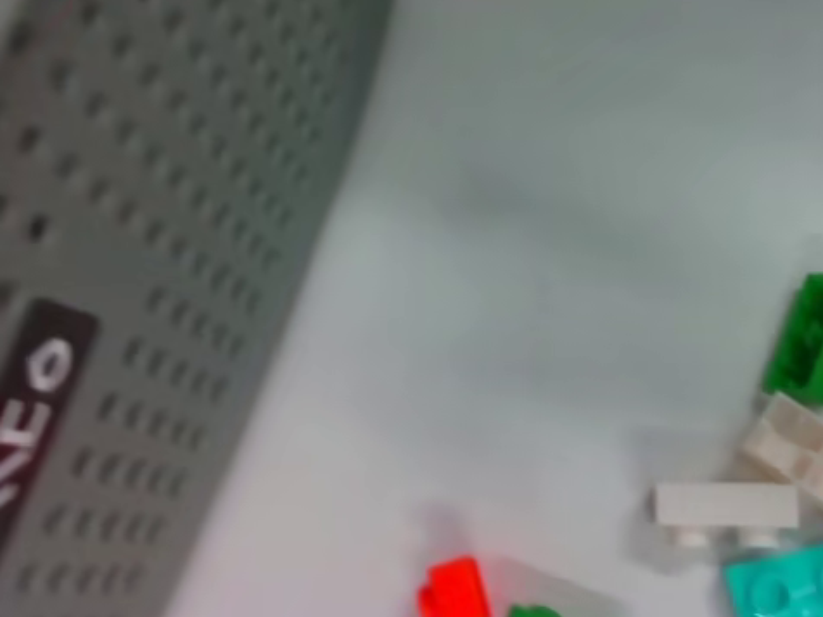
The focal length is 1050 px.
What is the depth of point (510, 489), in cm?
25.3
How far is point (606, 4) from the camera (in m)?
0.290
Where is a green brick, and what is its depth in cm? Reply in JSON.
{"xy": [822, 339], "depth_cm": 25.0}
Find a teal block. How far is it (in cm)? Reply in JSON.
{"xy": [811, 595], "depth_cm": 23.4}
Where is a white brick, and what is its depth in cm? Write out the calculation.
Location: (727, 505)
Edges: (656, 515), (797, 515)
Apparent size = 797 − 656 = 141 px
True size ≈ 3.2 cm
Distance = focal length × true size ÷ apparent size = 1050 × 3.2 ÷ 141 = 23.8 cm
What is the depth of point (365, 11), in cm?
26.1
